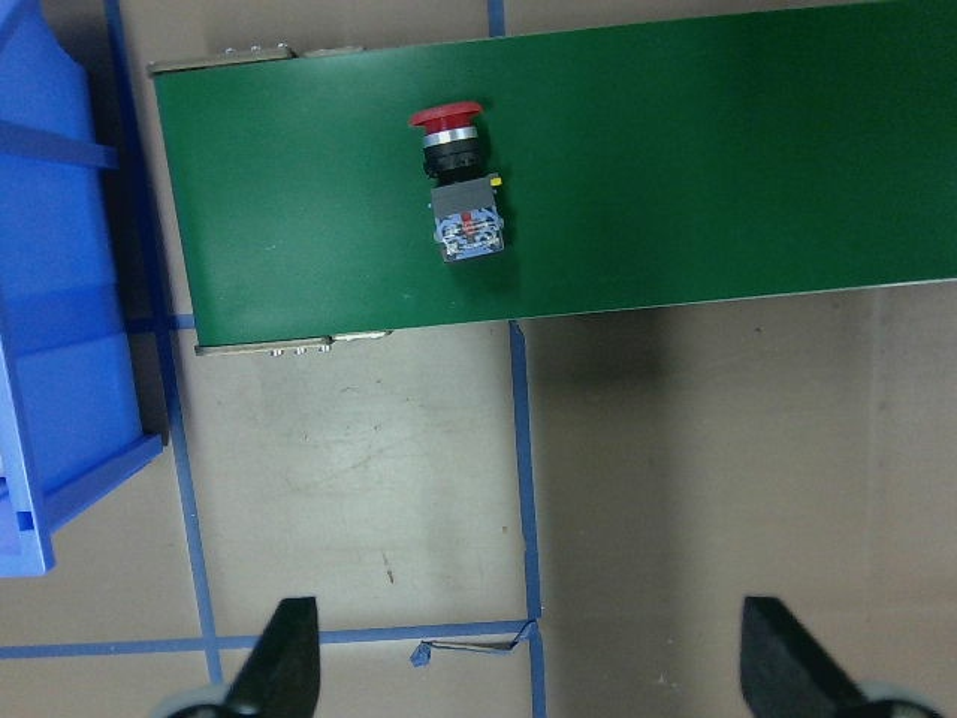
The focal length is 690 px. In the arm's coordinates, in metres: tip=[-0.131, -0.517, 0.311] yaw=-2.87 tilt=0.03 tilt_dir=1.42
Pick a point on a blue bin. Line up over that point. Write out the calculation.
Blue bin: pixel (75, 442)
Spot straight below the gripper: (510, 380)
Error right in the picture ~ -0.250 m
Error up in the picture ~ -0.015 m
Picture right, in the arm's axes = (cos(yaw), sin(yaw)) = (cos(-2.87), sin(-2.87)) = (-0.963, -0.268)
Picture up, in the arm's axes = (-sin(yaw), cos(yaw)) = (0.268, -0.963)
Move = error right * picture right + error up * picture up = -0.250 * (-0.963, -0.268) + (-0.015) * (0.268, -0.963) = (0.237, 0.081) m
Goal = tip + move = (-0.131, -0.517) + (0.237, 0.081) = (0.106, -0.436) m
Distance to move = sqrt(0.237**2 + 0.081**2) = 0.250 m
Lined up already (within 0.02 m)? 0.250 >= 0.02, so no
